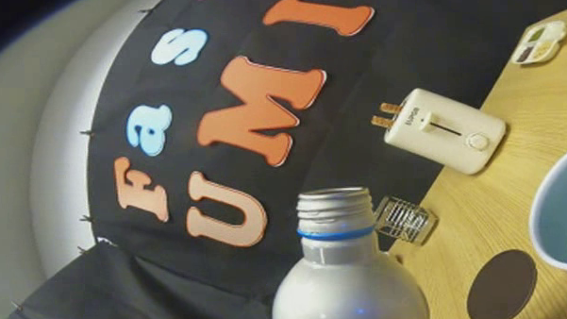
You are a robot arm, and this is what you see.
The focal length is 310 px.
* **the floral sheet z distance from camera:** Not found.
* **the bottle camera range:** 0.083 m.
